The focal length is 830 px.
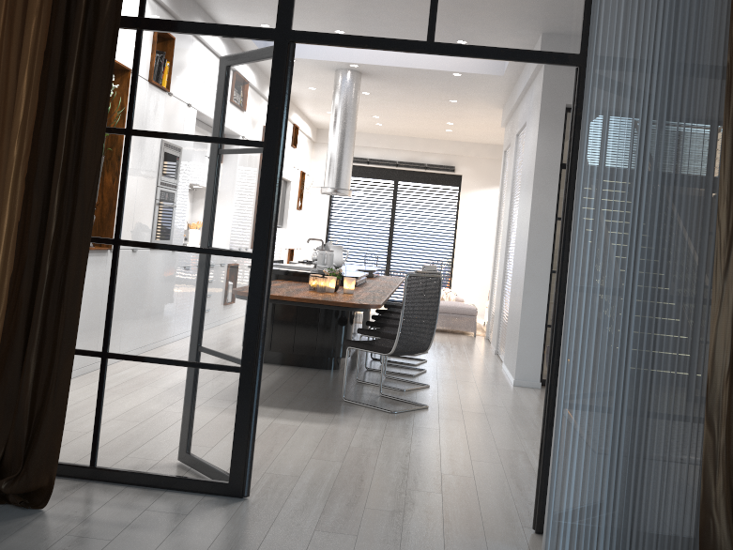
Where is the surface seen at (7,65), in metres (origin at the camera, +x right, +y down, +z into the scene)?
(-1.56, -0.91, 3.60)

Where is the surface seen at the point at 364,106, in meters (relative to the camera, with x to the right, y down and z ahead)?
(-0.03, -2.68, 13.08)

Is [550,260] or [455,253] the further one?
[455,253]

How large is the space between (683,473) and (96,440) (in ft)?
8.48

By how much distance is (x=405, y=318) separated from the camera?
19.9ft

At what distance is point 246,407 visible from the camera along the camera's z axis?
151 inches

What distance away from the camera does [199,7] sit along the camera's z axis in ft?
12.5

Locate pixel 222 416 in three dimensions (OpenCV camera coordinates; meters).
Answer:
(-0.65, 0.64, 3.86)

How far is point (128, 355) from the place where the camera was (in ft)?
12.7

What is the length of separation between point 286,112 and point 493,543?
6.86ft

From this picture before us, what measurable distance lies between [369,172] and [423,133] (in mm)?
1500

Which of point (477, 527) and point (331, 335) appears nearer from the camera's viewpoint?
point (477, 527)

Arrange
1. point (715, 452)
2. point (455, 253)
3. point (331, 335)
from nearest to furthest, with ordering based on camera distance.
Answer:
point (715, 452) < point (331, 335) < point (455, 253)

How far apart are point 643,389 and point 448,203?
13274 mm

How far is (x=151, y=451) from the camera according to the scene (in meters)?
3.89

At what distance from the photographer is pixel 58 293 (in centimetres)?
355

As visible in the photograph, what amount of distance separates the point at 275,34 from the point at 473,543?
240 cm

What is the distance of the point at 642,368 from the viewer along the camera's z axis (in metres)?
3.43

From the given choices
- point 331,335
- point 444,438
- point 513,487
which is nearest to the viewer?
point 513,487

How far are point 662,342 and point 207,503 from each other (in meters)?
2.08

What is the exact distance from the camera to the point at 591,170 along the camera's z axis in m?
3.45

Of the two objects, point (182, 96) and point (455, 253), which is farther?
point (455, 253)

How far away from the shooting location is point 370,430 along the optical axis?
547 cm
